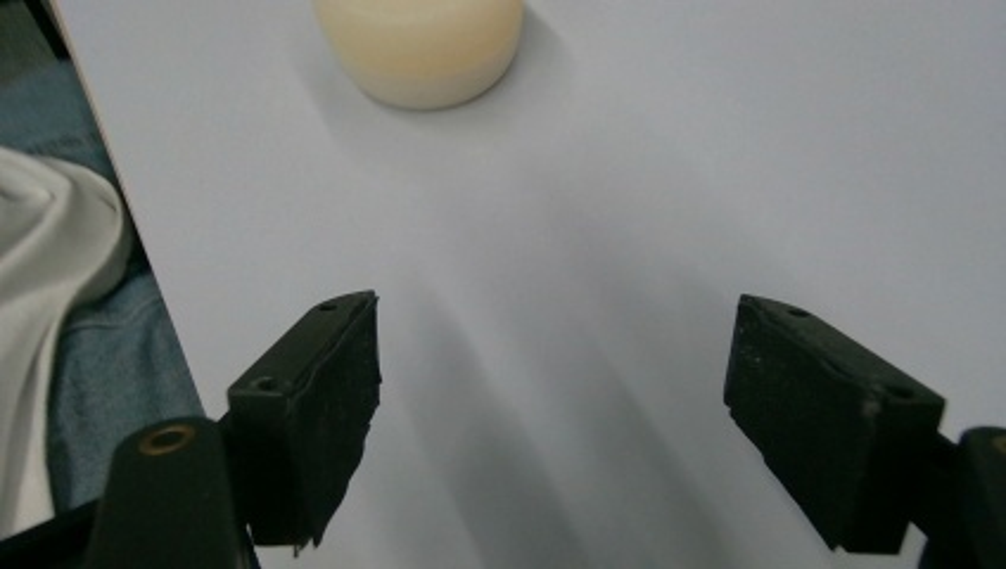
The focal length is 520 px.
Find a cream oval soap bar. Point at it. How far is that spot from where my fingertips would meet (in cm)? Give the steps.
Where the fingertips would meet: at (542, 323), depth ≈ 11.2 cm
Cream oval soap bar: at (423, 50), depth ≈ 14.7 cm
Ahead = object depth - fingertip depth = 14.7 - 11.2 = 3.5 cm
Right of the fingertips ≈ -3.1 cm
Down from the fingertips ≈ -7.6 cm
Distance = √(ahead² + right² + down²) = √(3.5² + (-3.1)² + (-7.6)²) = 8.9 cm
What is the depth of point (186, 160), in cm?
16.7
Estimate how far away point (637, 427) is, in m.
0.126
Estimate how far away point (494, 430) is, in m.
0.128
